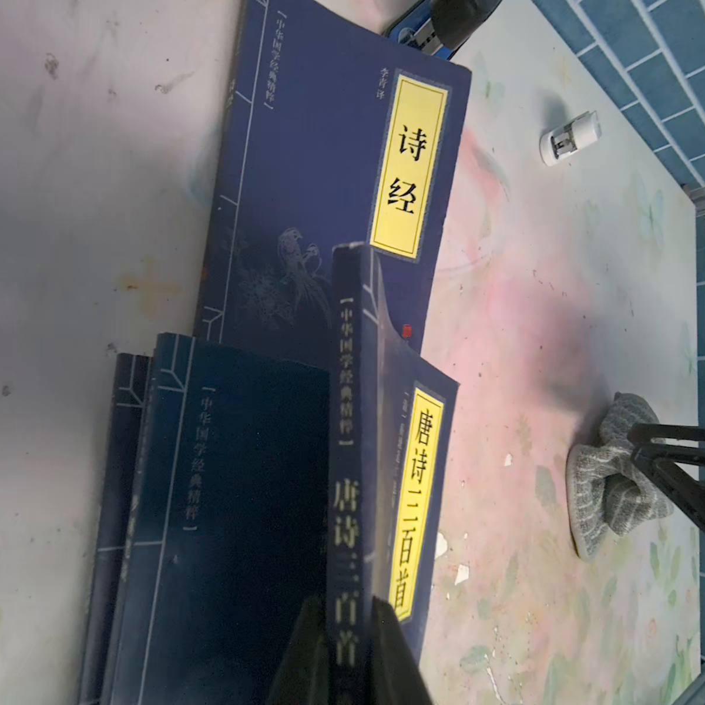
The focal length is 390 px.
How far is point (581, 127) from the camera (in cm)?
33.8
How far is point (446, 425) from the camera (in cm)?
17.4
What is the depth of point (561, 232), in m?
0.381
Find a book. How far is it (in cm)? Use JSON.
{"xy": [345, 108], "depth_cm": 21.4}
